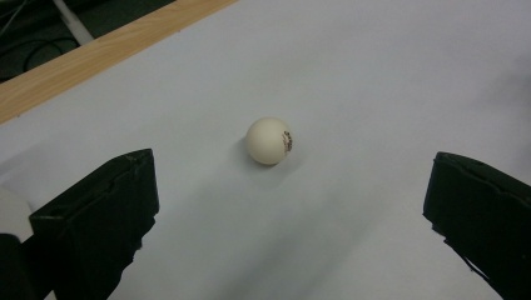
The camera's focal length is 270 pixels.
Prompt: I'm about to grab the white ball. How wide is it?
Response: 4 centimetres

